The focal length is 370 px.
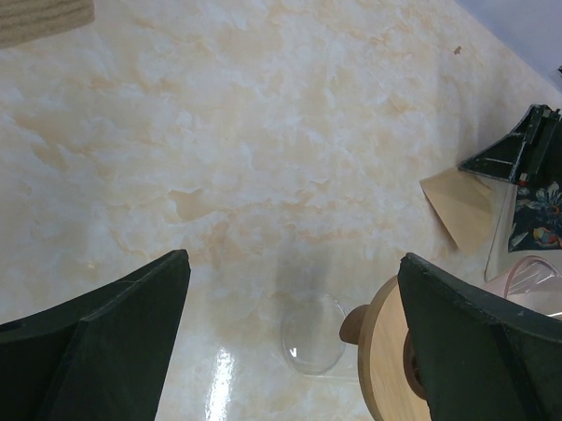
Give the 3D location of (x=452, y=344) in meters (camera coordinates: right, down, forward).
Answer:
(0.047, 0.036, 0.097)

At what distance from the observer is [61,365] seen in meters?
0.07

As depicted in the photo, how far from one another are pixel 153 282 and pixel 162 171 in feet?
0.73

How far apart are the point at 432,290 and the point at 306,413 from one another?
0.994 feet

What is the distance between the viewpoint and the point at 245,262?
0.35 meters

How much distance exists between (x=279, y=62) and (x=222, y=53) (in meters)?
0.07

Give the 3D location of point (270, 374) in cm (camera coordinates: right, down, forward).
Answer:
(-1.0, 15.7, 34.3)

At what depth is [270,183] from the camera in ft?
1.23

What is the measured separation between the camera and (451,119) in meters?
0.55

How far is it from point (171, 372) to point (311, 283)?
15.7 cm

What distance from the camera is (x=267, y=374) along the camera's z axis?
1.119 ft

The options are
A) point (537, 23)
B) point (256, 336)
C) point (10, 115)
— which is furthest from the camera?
point (537, 23)

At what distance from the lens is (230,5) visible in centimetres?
38.1

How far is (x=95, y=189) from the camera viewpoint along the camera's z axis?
292 millimetres

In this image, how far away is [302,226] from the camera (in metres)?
0.39

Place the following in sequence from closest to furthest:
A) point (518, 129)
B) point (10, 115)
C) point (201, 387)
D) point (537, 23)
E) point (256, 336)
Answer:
point (10, 115)
point (201, 387)
point (256, 336)
point (518, 129)
point (537, 23)

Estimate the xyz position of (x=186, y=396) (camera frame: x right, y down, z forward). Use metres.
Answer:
(-0.079, 0.156, 0.303)

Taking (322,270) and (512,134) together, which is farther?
(512,134)

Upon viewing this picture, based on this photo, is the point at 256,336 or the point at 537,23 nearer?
the point at 256,336

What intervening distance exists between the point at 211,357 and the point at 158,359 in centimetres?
21.6

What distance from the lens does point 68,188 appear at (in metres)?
0.28

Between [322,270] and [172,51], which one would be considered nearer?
[172,51]

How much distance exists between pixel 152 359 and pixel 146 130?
0.25 m
